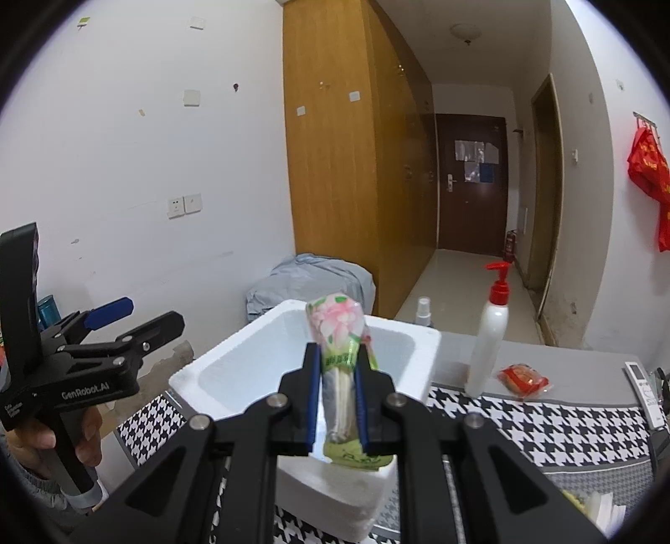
Compute the depth of the red-capped white pump bottle @ (490, 335) in camera coordinates. Answer: 0.28 m
So how far away from us is the point at (537, 259) in this picture? Answer: 2.03 m
Camera distance of the point at (444, 217)? Answer: 3.43 m
I need to know which is nearer the camera, the point at (522, 137) or the point at (331, 306). Answer: the point at (331, 306)
What's the distance to the point at (394, 124) from the camera position? Answer: 1.42 m
How far apart, point to point, are the point at (411, 275) and the red-capped white pump bottle @ (490, 335)? Answer: 2.08 m
Compute the depth of the point at (515, 277) in camera coordinates. Answer: 2.51 m
Can you tell how far the point at (411, 275) is from the camera? Answer: 2.29 m
